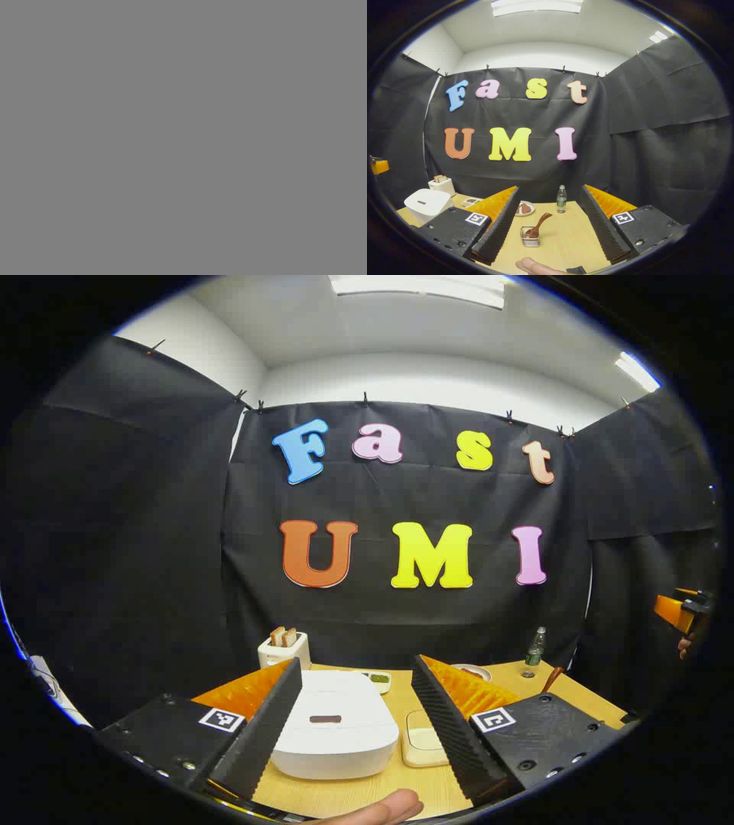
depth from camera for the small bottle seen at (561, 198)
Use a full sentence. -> The small bottle seen at (561, 198) is at a depth of 655 mm.
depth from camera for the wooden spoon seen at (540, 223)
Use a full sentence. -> The wooden spoon seen at (540, 223) is at a depth of 372 mm.
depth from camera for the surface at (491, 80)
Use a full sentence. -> The surface at (491, 80) is at a depth of 948 mm.
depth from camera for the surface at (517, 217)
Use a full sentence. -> The surface at (517, 217) is at a depth of 556 mm.
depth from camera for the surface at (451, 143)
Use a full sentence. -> The surface at (451, 143) is at a depth of 813 mm.
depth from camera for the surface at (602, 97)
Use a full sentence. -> The surface at (602, 97) is at a depth of 1109 mm.
